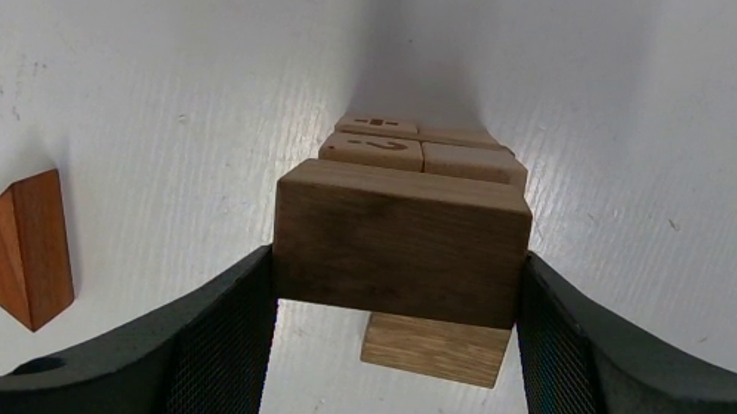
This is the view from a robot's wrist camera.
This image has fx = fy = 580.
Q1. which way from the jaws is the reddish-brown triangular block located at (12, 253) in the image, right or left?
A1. Left

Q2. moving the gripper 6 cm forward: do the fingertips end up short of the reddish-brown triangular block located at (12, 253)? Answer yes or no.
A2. No

